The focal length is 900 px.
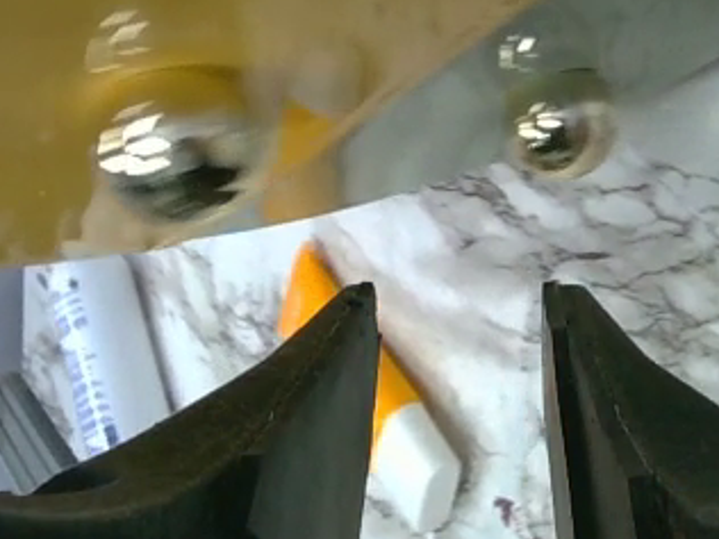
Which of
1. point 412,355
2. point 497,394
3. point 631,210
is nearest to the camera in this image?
point 631,210

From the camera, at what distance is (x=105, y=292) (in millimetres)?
503

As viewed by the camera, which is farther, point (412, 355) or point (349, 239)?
point (349, 239)

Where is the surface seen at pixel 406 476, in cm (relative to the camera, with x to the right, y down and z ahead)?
(1.6, 6.7, 29.7)

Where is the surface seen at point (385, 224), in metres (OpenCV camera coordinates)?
(0.010, -0.017, 0.324)

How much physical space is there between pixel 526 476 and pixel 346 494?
0.167 metres

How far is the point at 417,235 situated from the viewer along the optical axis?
31.0 cm

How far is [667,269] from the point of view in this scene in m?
0.223

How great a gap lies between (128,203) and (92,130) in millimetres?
11

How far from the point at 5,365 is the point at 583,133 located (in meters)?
0.734

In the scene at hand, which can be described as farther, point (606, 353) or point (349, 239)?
point (349, 239)

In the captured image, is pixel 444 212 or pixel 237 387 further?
pixel 444 212

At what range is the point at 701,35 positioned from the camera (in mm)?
166

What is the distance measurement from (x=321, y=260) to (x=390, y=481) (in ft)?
0.308

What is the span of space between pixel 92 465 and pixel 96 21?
1.87 inches

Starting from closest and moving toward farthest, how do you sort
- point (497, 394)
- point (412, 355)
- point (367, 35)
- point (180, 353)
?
point (367, 35) < point (497, 394) < point (412, 355) < point (180, 353)

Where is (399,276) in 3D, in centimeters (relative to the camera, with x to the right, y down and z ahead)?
(1.5, 0.2, 32.2)

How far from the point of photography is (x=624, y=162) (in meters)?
0.230

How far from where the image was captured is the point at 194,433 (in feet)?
0.301

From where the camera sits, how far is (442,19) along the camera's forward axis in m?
0.120

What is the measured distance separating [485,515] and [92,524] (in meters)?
0.261

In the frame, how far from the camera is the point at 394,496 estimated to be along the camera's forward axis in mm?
309

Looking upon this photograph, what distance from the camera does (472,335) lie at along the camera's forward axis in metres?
0.292
